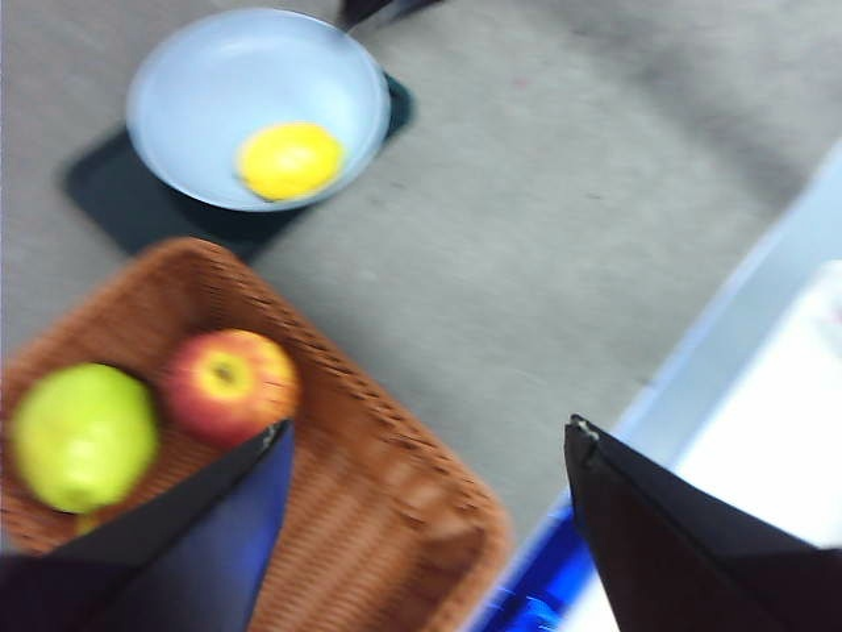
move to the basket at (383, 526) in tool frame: Left by 3.1 centimetres, down by 19.1 centimetres, forward by 20.1 centimetres.
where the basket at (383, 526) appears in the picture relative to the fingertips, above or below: Below.
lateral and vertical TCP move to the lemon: Left by 10.4 centimetres, up by 2.7 centimetres.
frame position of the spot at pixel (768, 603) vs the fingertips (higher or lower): Lower.
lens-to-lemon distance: 44.3 centimetres.
